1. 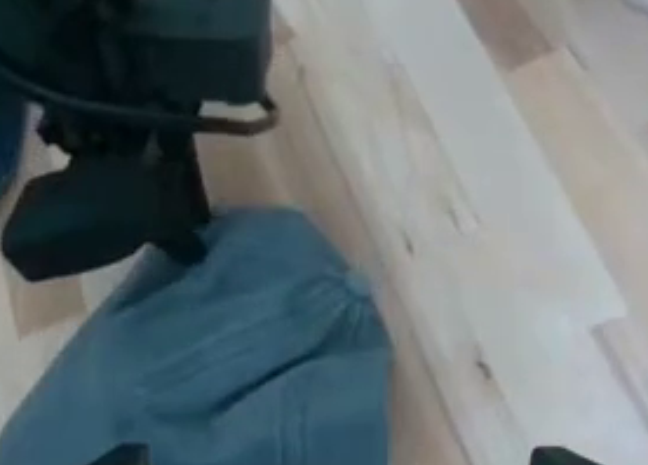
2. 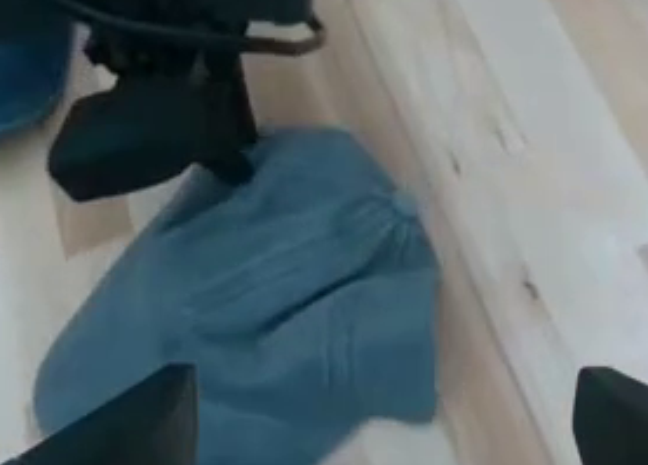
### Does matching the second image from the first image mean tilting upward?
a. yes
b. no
b.

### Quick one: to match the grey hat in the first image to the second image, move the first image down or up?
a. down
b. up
b.

